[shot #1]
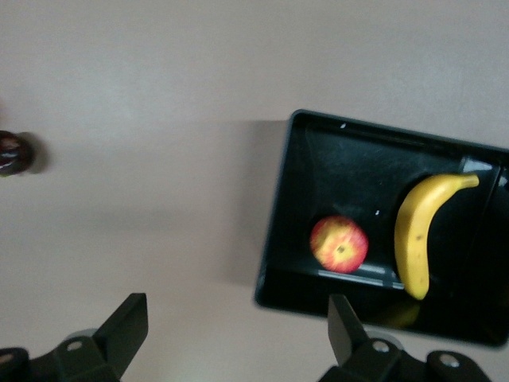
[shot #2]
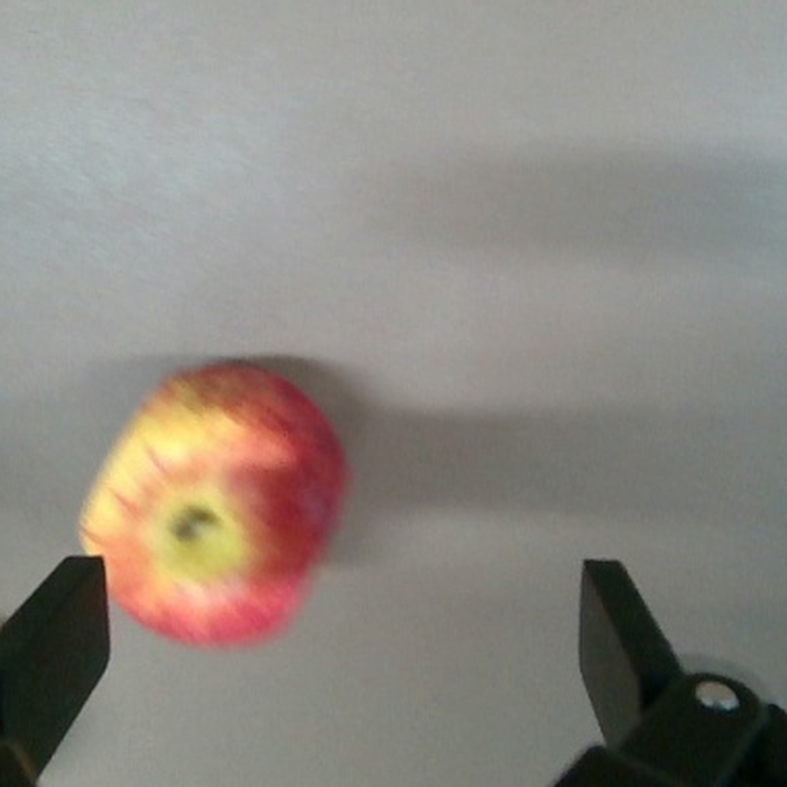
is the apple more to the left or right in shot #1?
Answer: right
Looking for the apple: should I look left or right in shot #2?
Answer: left
